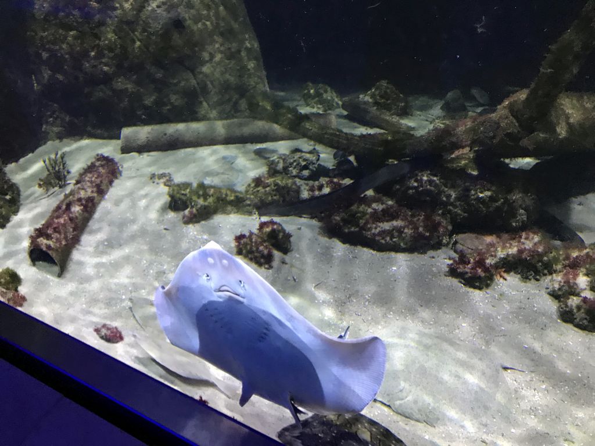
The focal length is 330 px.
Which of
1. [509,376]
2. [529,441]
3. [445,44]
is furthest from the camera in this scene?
[445,44]

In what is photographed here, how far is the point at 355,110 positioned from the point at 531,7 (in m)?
6.24

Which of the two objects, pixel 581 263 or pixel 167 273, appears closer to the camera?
pixel 167 273

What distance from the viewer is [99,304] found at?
3.18m

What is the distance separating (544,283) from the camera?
172 inches

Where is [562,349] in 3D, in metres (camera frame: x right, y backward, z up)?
(2.81, -3.54, -1.35)

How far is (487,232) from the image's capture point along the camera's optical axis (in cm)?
516

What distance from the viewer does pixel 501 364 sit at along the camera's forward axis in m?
3.32

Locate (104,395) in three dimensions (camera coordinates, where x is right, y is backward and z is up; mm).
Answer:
(-929, -1607, -833)

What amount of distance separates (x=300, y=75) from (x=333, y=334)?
43.0 ft

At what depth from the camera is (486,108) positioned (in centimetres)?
789

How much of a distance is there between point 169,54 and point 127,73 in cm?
102

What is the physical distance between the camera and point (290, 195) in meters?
5.53

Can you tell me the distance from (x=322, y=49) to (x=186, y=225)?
1230 cm

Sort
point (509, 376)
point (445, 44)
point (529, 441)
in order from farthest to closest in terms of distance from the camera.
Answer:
point (445, 44), point (509, 376), point (529, 441)

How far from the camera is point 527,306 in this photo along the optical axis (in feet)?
13.3

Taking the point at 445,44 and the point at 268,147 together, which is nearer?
the point at 268,147

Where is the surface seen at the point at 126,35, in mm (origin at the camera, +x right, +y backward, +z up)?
(-3593, -7000, 3947)

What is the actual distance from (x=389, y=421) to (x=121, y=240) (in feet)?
12.2

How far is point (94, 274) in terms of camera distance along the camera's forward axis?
3.79 meters

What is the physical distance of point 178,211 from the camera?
195 inches

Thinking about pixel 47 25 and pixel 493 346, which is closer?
pixel 493 346

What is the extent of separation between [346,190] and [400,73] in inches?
306
